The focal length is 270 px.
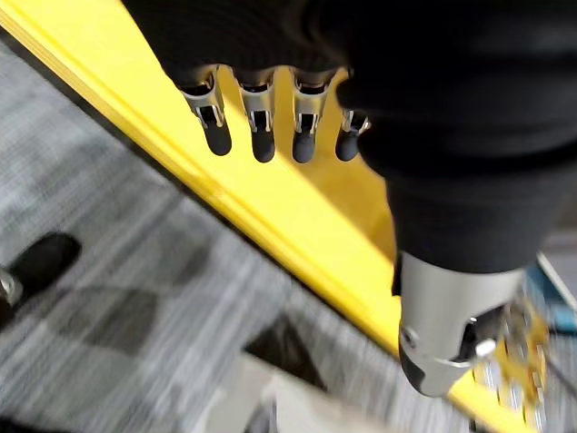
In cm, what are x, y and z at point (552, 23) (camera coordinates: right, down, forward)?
(3.5, -2.6, 3.5)

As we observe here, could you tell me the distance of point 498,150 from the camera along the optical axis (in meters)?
0.05

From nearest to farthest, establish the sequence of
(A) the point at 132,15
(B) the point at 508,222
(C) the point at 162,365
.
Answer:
1. (B) the point at 508,222
2. (A) the point at 132,15
3. (C) the point at 162,365

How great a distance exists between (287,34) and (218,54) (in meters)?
0.03

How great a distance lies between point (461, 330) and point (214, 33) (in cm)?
10.1

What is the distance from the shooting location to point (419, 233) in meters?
0.06

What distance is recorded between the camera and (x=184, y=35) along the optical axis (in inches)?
2.94

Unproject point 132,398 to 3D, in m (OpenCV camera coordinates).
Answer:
(-0.289, 0.339, 0.508)

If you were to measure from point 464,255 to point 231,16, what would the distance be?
7.5 cm

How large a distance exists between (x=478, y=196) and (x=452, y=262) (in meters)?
0.02

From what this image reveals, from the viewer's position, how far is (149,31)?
0.08 m

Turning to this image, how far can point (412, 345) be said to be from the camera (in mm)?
88

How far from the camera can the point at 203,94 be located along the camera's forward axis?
0.397 ft

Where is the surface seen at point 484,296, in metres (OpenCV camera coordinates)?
(0.047, 0.019, 0.064)

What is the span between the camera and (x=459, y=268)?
0.205ft

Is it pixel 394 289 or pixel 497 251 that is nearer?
pixel 497 251

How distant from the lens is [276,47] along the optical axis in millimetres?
66

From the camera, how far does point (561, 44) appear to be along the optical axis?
37mm

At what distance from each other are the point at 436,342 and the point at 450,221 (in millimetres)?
44

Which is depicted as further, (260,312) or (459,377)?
(260,312)

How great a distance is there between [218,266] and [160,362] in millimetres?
212

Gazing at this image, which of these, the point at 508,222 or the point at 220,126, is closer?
the point at 508,222

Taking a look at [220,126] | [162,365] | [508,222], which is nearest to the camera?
[508,222]
